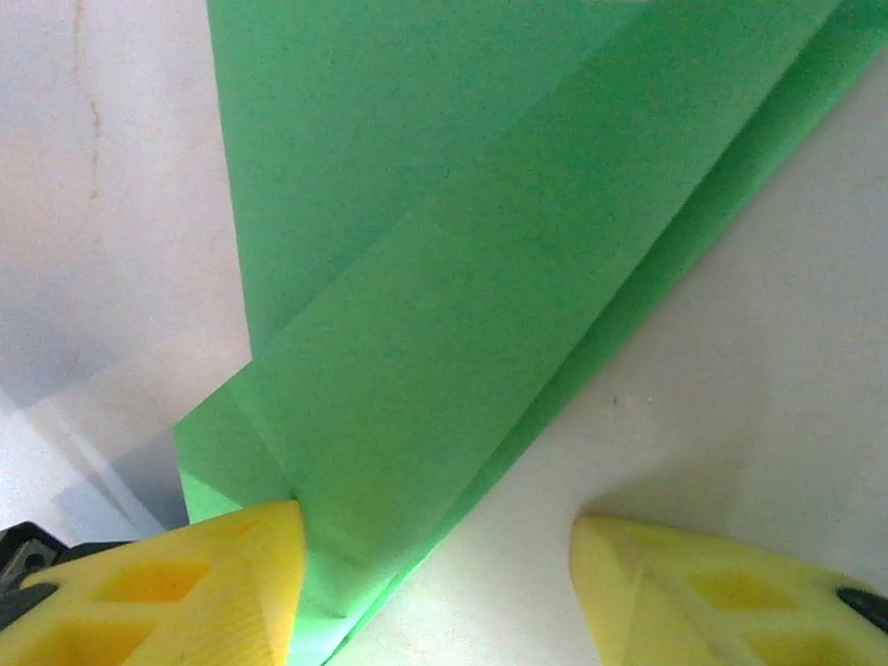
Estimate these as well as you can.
### What would it take, sideways and vertically, for the arm to point at the paper @ x=458, y=278?
[A] right 0 centimeters and up 4 centimeters [B] right 0 centimeters and down 4 centimeters
[A]

### Depth reading at the paper @ x=458, y=278?
[A] 8 centimeters [B] 4 centimeters
[A]

